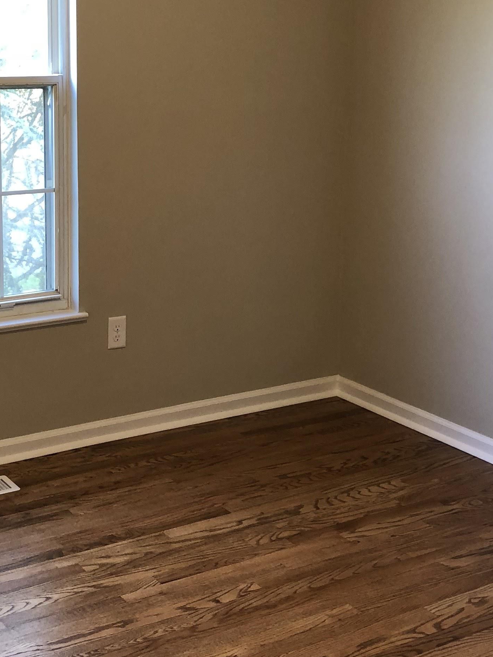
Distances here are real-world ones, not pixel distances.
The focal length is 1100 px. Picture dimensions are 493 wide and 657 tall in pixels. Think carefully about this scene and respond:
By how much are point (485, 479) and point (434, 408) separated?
0.45 meters

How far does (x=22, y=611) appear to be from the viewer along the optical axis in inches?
115

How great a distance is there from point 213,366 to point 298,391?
446mm

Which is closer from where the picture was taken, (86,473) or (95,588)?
(95,588)

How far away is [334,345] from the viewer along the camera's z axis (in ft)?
15.3

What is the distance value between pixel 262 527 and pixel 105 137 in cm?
143

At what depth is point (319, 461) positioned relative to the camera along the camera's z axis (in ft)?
13.1

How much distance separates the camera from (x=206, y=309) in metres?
4.22

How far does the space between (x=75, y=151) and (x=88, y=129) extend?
0.09m

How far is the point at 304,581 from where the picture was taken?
124 inches

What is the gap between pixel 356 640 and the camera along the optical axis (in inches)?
113

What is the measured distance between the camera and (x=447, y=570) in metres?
3.24

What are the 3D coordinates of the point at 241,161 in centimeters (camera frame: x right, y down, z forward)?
(-2, -64, 416)

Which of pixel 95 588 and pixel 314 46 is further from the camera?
pixel 314 46

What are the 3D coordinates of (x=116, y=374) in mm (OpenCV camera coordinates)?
(-483, 170, 4057)

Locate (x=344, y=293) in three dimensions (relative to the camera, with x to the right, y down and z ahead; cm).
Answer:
(40, -15, 459)

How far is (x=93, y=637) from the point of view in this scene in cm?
283

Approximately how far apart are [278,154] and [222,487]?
1327 millimetres

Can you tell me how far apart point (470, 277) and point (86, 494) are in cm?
156

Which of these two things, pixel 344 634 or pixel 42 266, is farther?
pixel 42 266

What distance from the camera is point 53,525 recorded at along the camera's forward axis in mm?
3410
